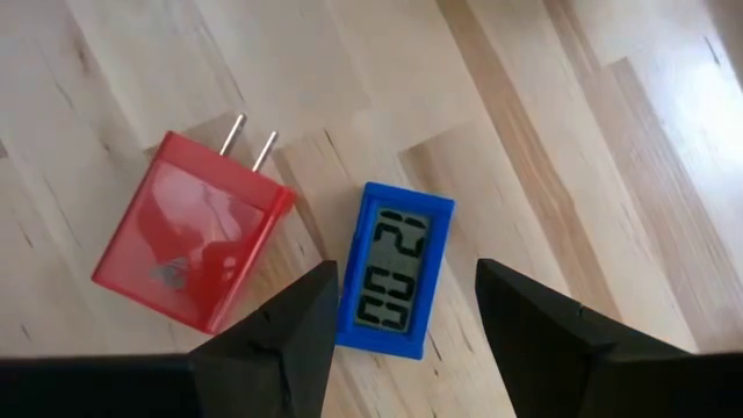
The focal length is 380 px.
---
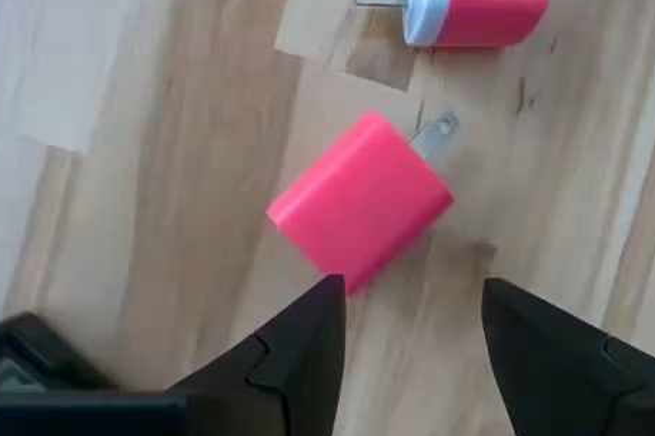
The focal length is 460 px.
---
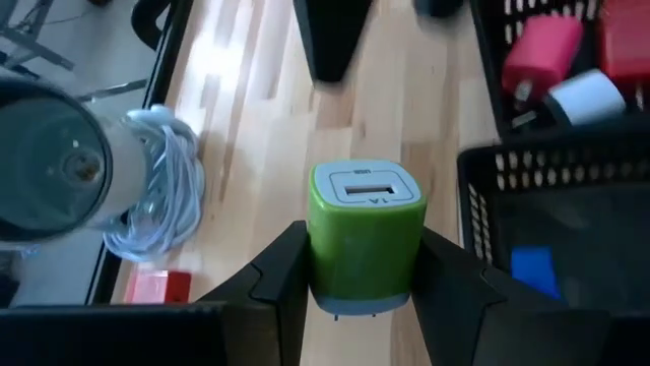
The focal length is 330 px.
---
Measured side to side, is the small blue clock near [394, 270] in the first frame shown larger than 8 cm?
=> no
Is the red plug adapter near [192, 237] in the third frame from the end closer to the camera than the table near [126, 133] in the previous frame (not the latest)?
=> yes
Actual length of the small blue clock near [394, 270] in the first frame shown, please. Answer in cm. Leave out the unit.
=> 5.8
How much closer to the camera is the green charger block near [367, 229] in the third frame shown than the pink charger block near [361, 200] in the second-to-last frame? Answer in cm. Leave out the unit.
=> 4.1
